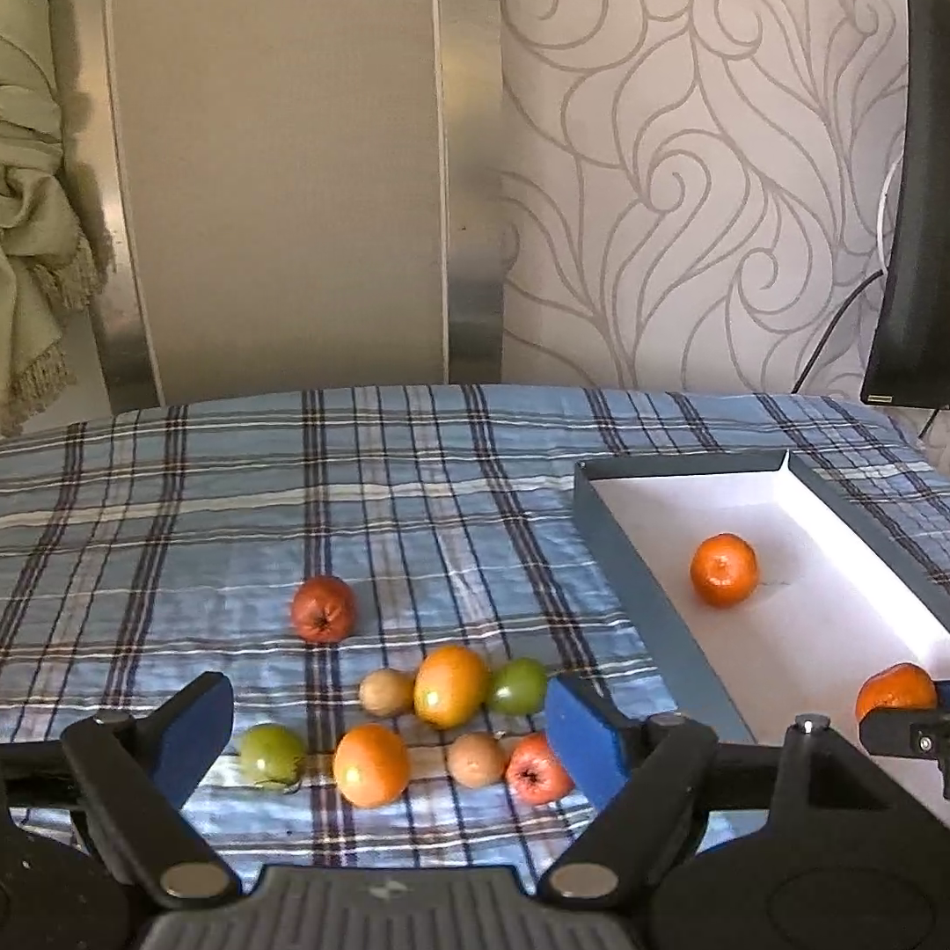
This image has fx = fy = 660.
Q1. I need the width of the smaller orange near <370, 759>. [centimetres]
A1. 3.1cm

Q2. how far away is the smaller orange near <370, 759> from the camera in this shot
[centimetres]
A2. 24.7cm

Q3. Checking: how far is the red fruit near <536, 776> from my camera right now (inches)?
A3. 9.5in

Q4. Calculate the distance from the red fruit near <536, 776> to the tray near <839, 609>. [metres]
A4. 0.230m

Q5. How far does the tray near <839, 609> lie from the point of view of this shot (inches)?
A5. 12.7in

